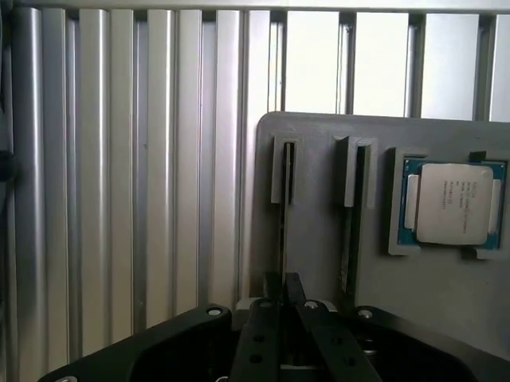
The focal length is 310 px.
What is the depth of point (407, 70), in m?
0.18
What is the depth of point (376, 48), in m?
0.18
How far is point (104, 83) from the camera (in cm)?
18.4
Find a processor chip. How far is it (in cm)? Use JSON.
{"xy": [456, 191], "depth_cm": 16.1}
